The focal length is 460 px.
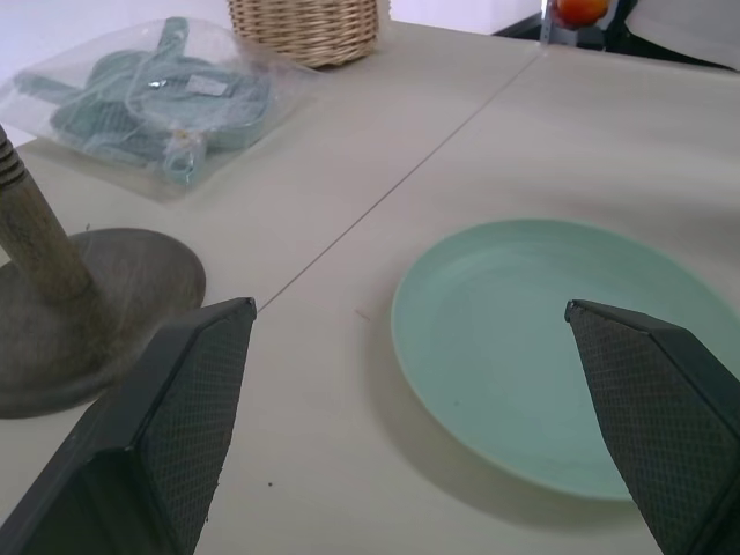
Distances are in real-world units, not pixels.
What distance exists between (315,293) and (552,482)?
0.596 ft

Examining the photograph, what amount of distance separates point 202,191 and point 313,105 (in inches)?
7.80

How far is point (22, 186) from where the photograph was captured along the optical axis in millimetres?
243

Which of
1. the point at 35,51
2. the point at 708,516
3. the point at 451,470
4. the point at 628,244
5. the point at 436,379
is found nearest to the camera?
the point at 708,516

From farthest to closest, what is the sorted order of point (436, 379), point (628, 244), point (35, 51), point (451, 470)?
point (35, 51) → point (628, 244) → point (436, 379) → point (451, 470)

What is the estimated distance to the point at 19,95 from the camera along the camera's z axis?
479 mm

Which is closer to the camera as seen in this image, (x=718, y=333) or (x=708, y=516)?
(x=708, y=516)

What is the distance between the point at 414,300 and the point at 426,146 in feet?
0.75

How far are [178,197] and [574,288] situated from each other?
33.2 centimetres

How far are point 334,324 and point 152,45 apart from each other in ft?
1.44

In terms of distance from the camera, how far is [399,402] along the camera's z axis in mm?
242

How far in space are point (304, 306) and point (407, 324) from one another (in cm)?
7.2

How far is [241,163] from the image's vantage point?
0.45 m

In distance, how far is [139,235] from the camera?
0.35 metres

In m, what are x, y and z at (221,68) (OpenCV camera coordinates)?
(-0.165, -0.237, 0.505)

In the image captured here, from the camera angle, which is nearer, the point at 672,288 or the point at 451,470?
the point at 451,470

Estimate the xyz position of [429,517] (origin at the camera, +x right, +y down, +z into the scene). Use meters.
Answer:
(0.026, 0.103, 0.199)

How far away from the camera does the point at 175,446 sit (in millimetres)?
64

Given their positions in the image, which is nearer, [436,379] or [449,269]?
[436,379]

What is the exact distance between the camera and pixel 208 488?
0.07 metres

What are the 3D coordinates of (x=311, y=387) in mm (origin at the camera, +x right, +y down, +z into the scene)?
(-32, 59, 253)

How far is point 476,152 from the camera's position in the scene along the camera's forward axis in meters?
0.45

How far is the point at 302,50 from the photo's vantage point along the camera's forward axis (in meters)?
0.58
